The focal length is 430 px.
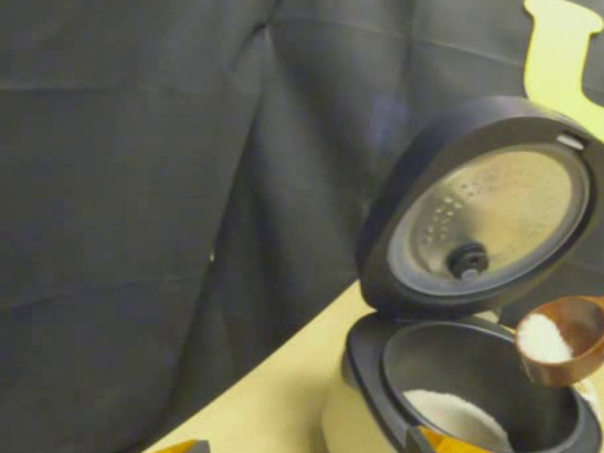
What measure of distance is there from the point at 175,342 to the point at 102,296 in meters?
0.27

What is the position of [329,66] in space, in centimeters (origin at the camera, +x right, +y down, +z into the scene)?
(6.0, -40.5, 87.9)

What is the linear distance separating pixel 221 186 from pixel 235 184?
0.09m

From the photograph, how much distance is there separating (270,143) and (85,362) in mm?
687

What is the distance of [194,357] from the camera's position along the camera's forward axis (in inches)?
41.70

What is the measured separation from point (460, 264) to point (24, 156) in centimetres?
64.2

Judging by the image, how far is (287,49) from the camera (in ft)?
2.95

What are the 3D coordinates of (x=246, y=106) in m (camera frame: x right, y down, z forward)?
(-0.125, -0.306, 0.907)

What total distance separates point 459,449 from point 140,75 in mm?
766

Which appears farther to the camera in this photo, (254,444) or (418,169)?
(254,444)

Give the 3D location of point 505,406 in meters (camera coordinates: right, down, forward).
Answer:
(0.249, 0.248, 0.431)

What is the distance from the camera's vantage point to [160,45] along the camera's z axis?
684mm

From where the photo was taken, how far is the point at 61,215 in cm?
64.1

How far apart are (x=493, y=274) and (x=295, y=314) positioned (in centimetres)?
68.0

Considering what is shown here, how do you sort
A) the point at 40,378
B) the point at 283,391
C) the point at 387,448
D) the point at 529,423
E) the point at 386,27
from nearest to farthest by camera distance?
the point at 387,448, the point at 529,423, the point at 283,391, the point at 40,378, the point at 386,27

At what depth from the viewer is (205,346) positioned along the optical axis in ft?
3.55

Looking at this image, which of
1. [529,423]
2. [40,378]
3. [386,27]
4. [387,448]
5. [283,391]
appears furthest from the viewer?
[386,27]

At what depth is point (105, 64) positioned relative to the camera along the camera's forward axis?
0.61 metres

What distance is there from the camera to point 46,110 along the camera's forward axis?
560 mm

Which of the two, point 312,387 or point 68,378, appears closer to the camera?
point 312,387

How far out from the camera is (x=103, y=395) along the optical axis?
0.80 m

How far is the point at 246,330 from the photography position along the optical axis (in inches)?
43.63

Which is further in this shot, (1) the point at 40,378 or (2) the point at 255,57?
(2) the point at 255,57
